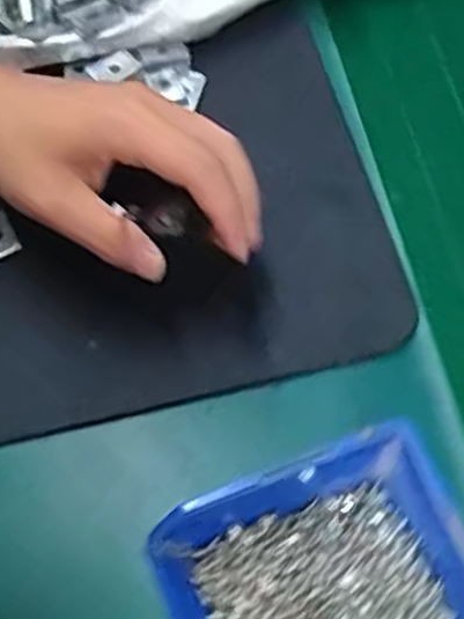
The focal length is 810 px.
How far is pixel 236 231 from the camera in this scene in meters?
0.360

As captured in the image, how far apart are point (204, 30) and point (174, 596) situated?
0.328 m

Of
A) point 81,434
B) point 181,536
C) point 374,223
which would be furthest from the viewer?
point 374,223

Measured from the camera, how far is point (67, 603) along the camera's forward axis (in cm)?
36.0

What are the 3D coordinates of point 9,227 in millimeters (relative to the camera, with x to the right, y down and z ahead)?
(-120, -44, 434)

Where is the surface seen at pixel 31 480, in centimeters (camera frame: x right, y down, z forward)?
(-9.9, 8.5, 39.2)

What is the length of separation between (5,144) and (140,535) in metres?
0.189

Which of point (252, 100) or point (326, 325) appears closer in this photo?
point (326, 325)

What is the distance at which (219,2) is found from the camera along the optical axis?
0.495 meters

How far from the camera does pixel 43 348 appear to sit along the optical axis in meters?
0.417

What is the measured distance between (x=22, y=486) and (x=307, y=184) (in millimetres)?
226

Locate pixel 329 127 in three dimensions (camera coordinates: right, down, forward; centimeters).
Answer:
(5.6, -10.5, 47.6)

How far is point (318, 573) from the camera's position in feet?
1.143

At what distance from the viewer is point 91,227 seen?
14.17 inches

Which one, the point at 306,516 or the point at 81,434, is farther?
the point at 81,434

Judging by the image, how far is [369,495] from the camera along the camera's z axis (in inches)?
14.41

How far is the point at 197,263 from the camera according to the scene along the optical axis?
42.0 centimetres

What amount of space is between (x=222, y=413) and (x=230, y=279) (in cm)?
7.0

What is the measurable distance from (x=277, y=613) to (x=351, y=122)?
284 millimetres

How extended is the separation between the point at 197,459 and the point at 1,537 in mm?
101

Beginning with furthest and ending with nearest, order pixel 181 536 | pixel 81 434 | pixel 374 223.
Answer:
pixel 374 223 → pixel 81 434 → pixel 181 536

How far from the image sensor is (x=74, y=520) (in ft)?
1.253

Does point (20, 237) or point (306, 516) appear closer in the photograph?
point (306, 516)
